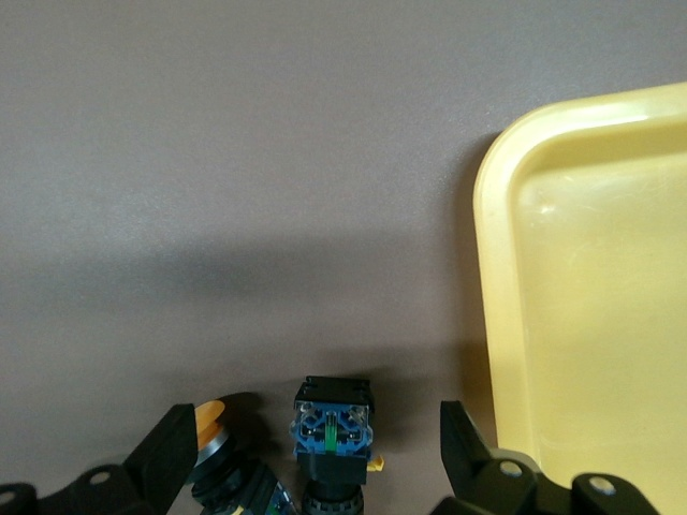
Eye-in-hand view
The depth gap between the yellow tray near x=600, y=269 and the farther point at x=84, y=449 is 35 mm.
